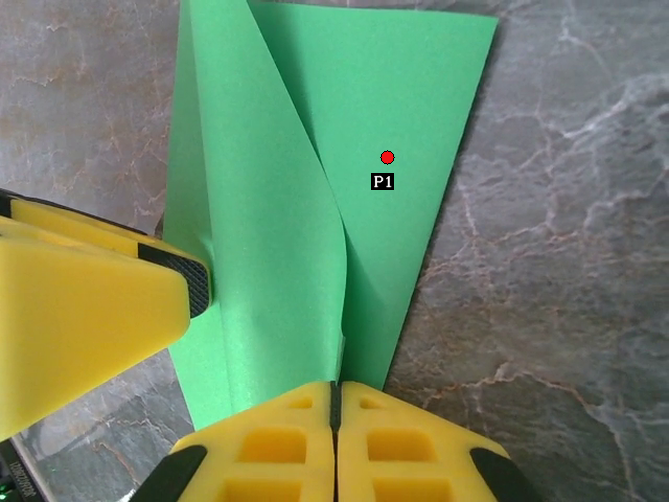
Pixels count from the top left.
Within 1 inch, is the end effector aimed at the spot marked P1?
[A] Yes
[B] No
[B]
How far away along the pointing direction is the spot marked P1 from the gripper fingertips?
0.4 inches
